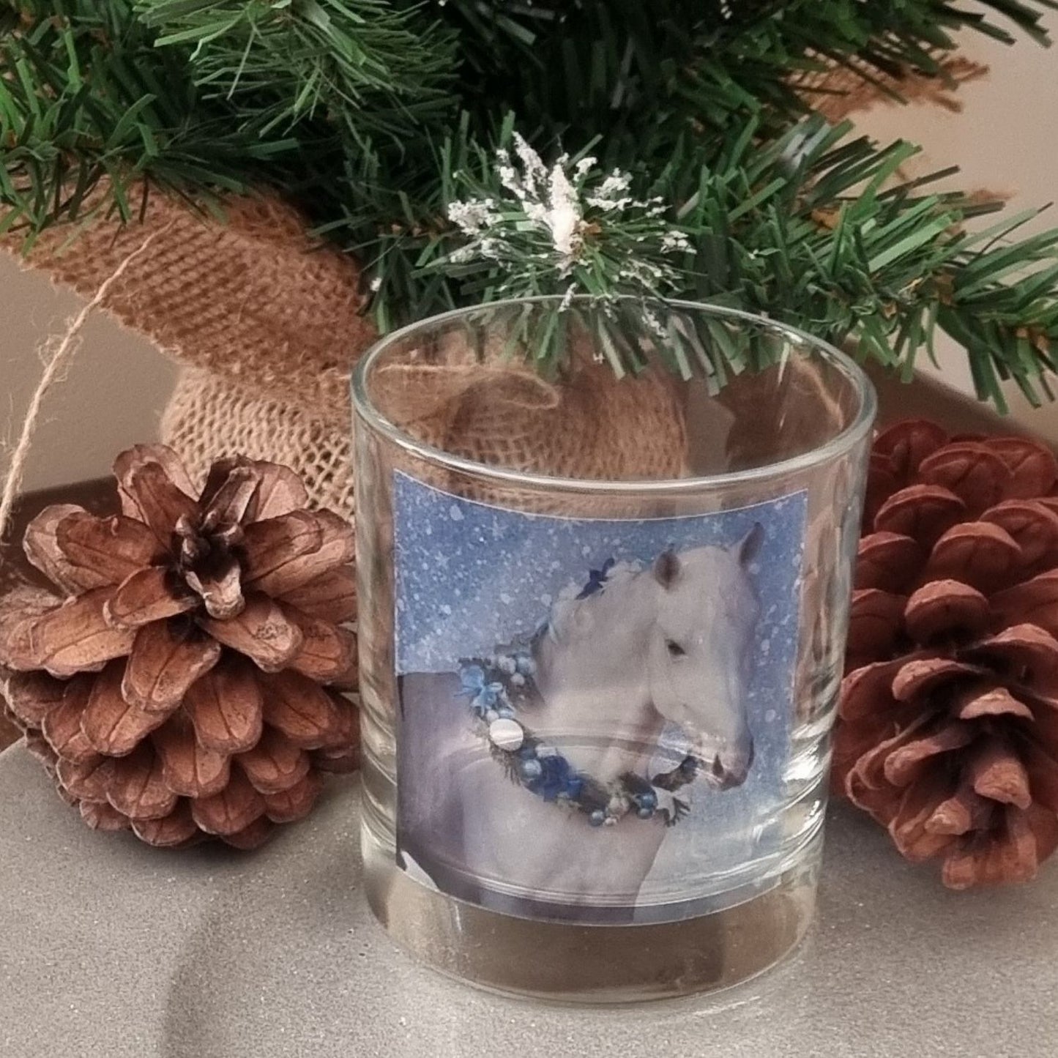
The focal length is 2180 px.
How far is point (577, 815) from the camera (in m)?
0.32
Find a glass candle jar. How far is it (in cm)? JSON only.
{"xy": [602, 637], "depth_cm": 31.7}
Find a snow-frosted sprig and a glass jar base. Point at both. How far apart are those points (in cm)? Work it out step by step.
Snow-frosted sprig: at (560, 228), depth ~ 32.3 cm
Glass jar base: at (594, 948), depth ~ 33.0 cm
Difference in the image plane ~ 10.8 cm
Depth difference = 33.0 - 32.3 = 0.7 cm
Total distance = sqrt(difference in the image plane**2 + depth difference**2) = sqrt(10.8**2 + 0.7**2) = 10.8 cm
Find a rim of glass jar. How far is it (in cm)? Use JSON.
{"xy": [622, 485], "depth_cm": 30.4}
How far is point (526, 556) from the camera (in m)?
0.31
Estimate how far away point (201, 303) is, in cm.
37.7
